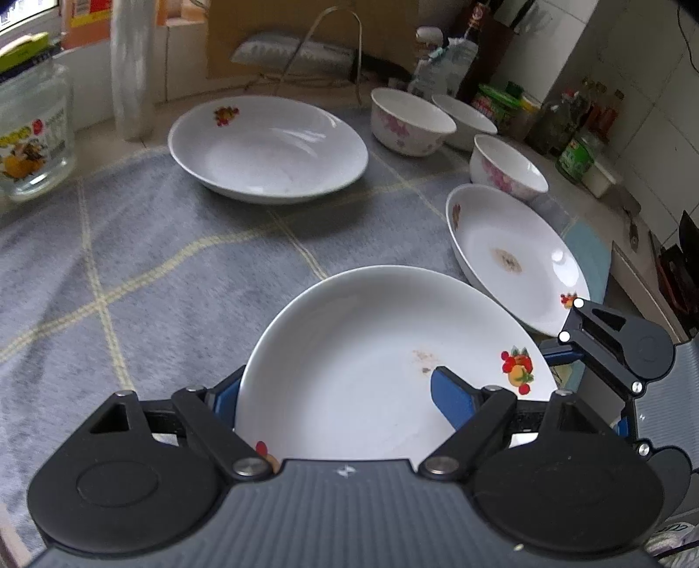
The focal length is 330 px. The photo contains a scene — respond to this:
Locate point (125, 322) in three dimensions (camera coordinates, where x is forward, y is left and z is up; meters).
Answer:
(0.165, 0.136, -0.018)

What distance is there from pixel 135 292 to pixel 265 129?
0.22 metres

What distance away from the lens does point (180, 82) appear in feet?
1.03

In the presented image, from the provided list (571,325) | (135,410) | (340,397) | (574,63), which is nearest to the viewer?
(135,410)

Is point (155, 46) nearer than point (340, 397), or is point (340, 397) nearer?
point (340, 397)

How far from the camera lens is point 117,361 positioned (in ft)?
0.49

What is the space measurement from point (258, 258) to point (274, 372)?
0.11 m

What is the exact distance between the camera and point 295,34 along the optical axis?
0.29 m

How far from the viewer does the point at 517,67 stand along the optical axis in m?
0.54

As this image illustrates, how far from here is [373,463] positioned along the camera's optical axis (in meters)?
0.06

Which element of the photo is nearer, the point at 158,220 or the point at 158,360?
the point at 158,360

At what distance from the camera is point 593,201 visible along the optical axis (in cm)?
56.2

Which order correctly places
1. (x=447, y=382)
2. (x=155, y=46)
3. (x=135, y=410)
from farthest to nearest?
(x=155, y=46)
(x=447, y=382)
(x=135, y=410)

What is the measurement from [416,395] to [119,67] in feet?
1.22

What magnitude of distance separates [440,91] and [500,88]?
0.23 metres

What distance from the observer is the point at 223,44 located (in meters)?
0.25

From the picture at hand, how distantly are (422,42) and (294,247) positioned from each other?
0.54 meters

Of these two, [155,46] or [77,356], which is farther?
[155,46]

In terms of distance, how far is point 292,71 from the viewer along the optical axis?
0.33 meters

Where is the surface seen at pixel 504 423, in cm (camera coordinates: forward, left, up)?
(7.5, -4.2, -3.5)

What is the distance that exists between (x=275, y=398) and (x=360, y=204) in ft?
0.66

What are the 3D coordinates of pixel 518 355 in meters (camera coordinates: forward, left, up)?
(0.172, -0.101, -0.038)

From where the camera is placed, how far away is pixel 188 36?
26.7 centimetres
